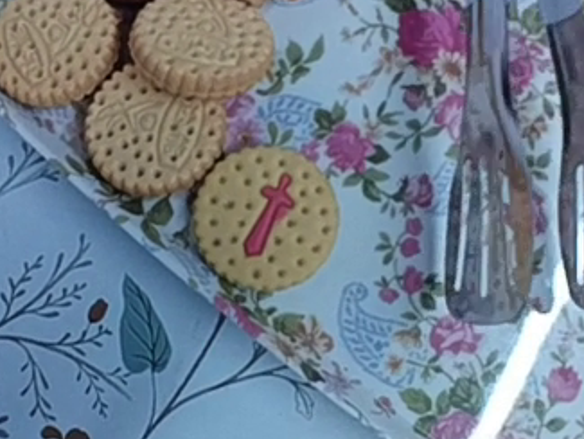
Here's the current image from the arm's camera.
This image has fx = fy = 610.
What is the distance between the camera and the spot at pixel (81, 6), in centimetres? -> About 20.1 centimetres.
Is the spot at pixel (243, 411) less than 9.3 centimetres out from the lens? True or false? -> False.
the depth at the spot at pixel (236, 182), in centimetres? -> About 20.0 centimetres.
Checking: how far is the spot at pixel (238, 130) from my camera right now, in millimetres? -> About 211 millimetres.
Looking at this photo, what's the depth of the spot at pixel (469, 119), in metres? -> About 0.200 metres.
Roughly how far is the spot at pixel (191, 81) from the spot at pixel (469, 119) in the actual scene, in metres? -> About 0.093 metres.
